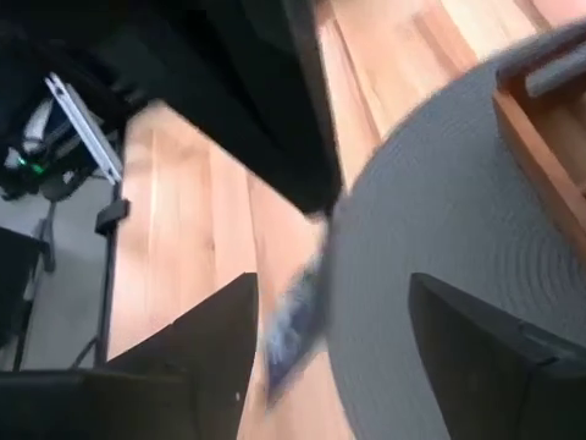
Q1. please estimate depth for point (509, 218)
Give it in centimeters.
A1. 25.2 cm

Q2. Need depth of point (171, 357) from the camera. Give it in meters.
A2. 0.061 m

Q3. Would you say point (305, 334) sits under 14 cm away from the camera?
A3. yes

